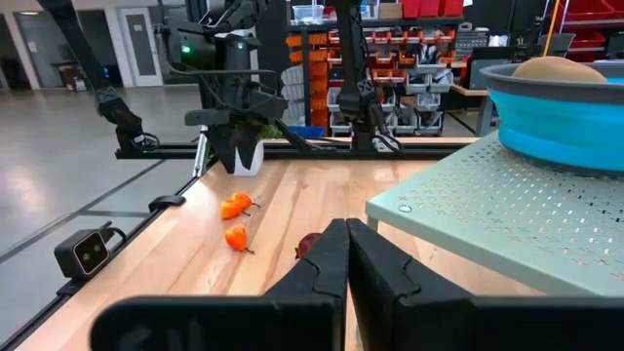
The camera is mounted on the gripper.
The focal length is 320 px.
How distant is the spot at pixel (397, 27) from the spot at pixel (18, 195), in m? Approximately 3.25 m.
At what distance from the camera does the spot at pixel (16, 183) appear, in m? Approximately 2.79 m.
Check whether the distance from the camera to the spot at pixel (18, 195) is below 4 m. Answer yes or no. Yes.
Say which is more distant from the camera: the spot at pixel (46, 153) or the spot at pixel (187, 204). The spot at pixel (46, 153).
